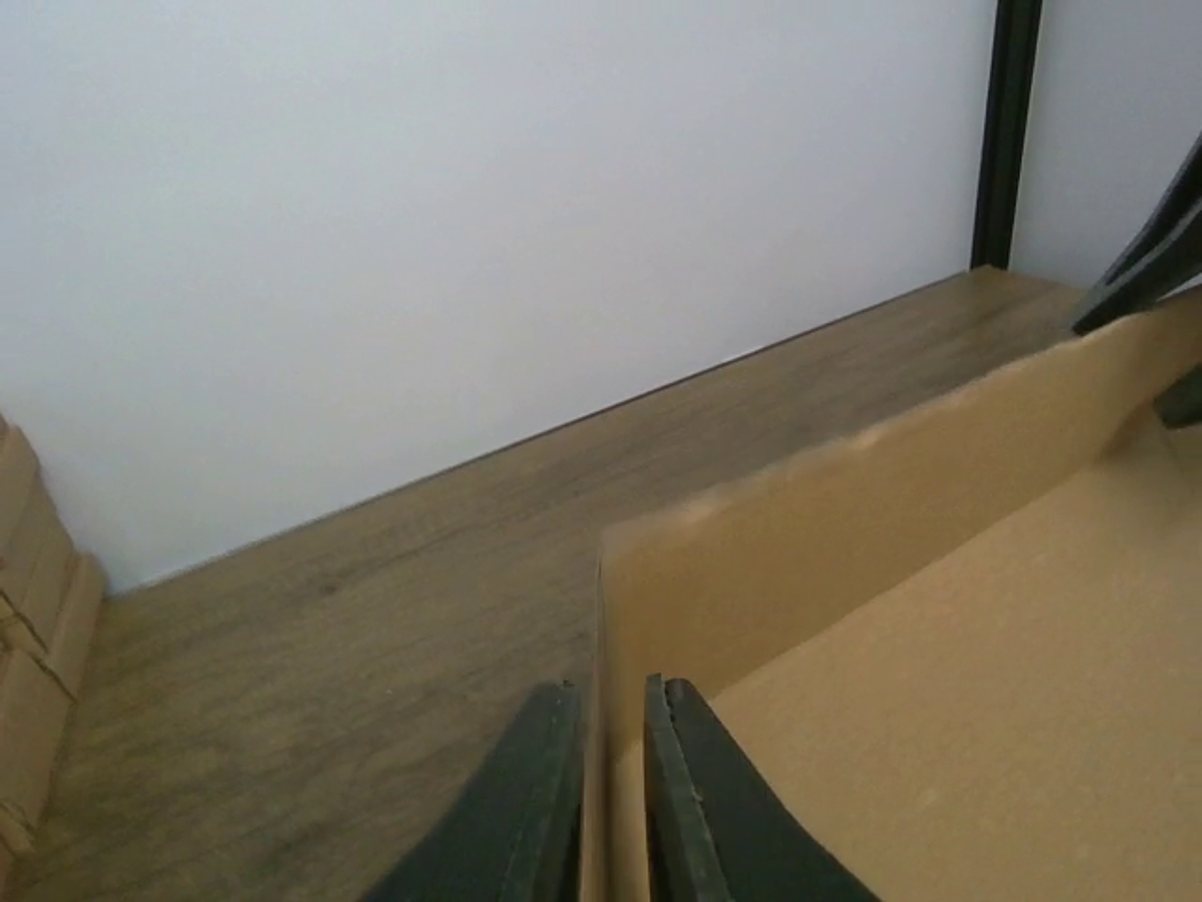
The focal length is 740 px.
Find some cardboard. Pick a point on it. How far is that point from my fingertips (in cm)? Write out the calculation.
Where the fingertips would meet: at (613, 725), depth ≈ 9.5 cm
Cardboard: at (34, 705), depth ≈ 40.1 cm
Ahead = object depth − fingertip depth = 40.1 − 9.5 = 30.6 cm
Right of the fingertips ≈ -31.7 cm
Down from the fingertips ≈ 10.2 cm
Straight-line distance = √(ahead² + right² + down²) = √(30.6² + (-31.7)² + 10.2²) = 45.2 cm
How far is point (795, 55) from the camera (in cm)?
64.2
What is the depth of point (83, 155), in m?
0.451
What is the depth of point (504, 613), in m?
0.454
